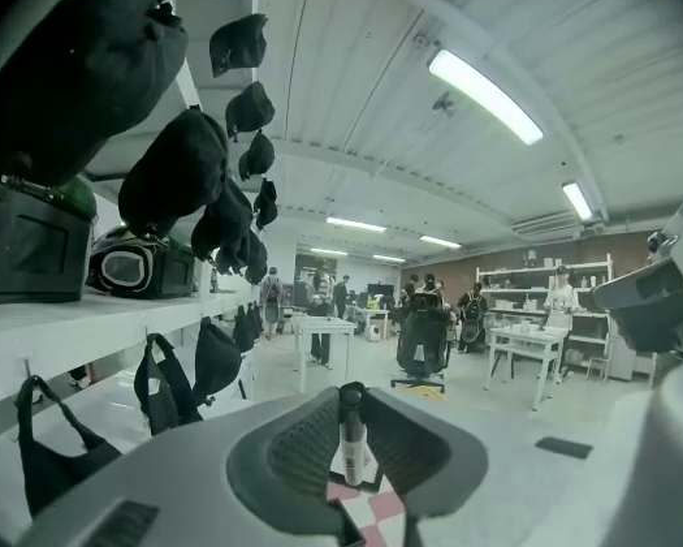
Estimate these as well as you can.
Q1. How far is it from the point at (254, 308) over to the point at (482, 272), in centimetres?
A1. Just about 481.8 centimetres.

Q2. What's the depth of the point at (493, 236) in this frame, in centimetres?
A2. About 392.1 centimetres.

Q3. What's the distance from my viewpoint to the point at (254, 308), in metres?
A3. Looks like 1.205 metres.

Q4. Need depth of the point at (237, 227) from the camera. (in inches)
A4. The point at (237, 227) sits about 19.4 inches away.

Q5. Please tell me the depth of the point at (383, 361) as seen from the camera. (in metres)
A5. I'd say 2.958 metres.

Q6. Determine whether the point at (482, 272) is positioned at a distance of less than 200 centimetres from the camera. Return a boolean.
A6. false

